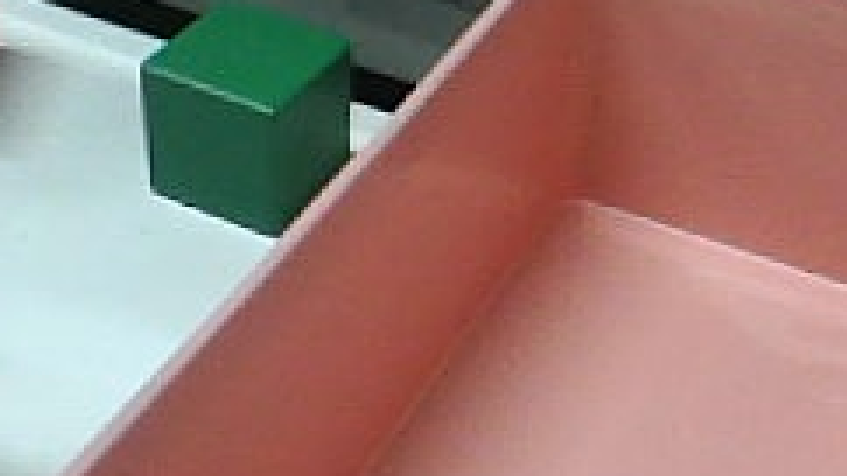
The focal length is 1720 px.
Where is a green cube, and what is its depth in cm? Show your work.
Location: (250, 92)
Opposite edges: (245, 5), (245, 225)
Apparent size = 225 - 5 = 220 px
True size ≈ 7.2 cm
Depth = focal length · true size / apparent size = 1720 · 7.2 / 220 = 56.3 cm
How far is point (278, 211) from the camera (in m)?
0.552
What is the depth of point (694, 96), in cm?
53.9
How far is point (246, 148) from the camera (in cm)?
53.6
